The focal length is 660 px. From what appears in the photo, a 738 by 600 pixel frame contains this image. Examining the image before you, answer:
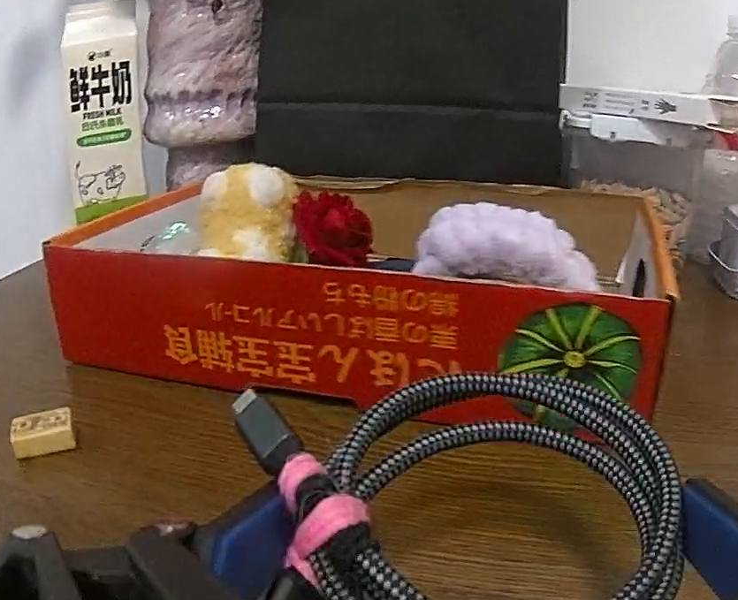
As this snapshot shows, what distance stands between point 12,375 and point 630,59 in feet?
1.77

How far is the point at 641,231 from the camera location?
1.277 ft

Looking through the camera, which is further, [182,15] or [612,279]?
[182,15]

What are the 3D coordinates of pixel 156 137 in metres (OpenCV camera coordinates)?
(-0.192, -0.144, 0.554)

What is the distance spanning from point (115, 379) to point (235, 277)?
105 millimetres

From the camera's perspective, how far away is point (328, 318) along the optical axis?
28.4 cm

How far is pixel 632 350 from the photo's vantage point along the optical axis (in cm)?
24.4

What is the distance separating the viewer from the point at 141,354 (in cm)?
33.3

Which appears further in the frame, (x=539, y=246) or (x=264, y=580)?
(x=539, y=246)

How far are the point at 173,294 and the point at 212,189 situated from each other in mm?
75

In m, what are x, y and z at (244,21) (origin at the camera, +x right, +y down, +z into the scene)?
(-0.114, -0.237, 0.524)

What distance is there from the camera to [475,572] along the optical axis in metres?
0.20

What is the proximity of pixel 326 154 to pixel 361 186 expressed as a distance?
5.2 centimetres

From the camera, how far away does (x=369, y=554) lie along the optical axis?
0.382ft

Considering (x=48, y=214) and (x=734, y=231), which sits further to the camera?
(x=48, y=214)

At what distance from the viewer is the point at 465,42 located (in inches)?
18.15

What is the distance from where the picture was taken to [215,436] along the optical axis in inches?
11.19

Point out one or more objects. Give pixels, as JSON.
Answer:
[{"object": "coiled cable", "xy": [489, 518]}]
